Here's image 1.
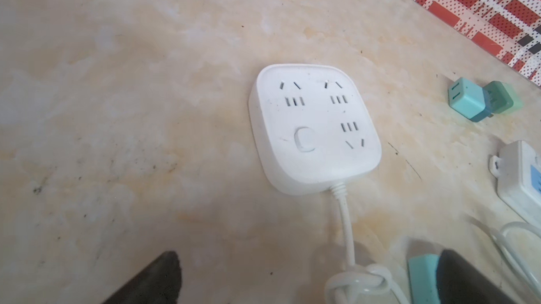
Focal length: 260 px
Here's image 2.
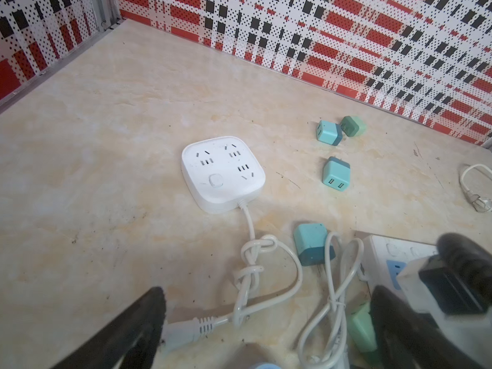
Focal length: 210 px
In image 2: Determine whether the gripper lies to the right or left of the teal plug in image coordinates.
left
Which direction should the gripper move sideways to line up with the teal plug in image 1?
right
